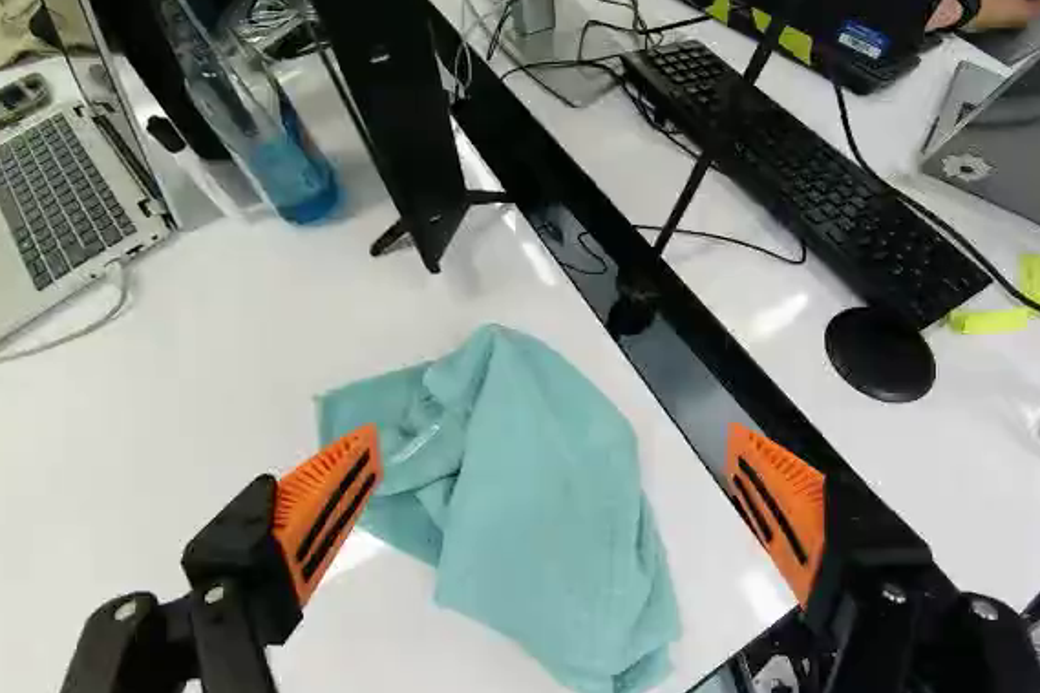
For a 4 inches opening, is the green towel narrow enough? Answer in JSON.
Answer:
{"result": false}
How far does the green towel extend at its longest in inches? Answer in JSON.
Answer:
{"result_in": 11.1}
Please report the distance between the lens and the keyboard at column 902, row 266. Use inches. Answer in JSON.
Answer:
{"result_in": 15.3}
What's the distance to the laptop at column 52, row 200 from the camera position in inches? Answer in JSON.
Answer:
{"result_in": 17.8}
